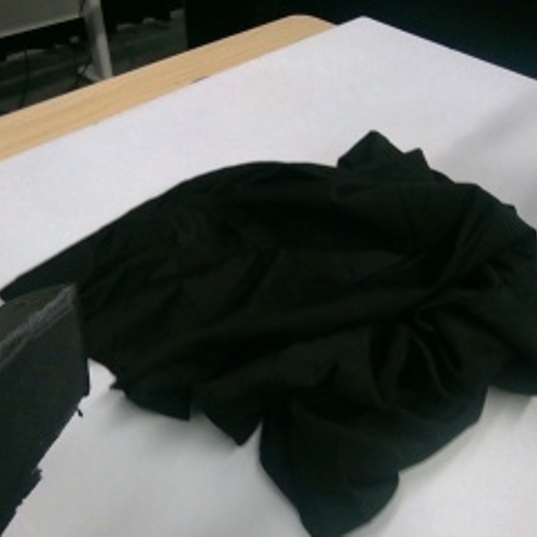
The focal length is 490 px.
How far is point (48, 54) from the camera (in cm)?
194.4
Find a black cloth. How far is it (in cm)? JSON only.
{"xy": [316, 298], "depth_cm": 22.5}
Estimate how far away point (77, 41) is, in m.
2.04
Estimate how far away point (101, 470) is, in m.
0.21
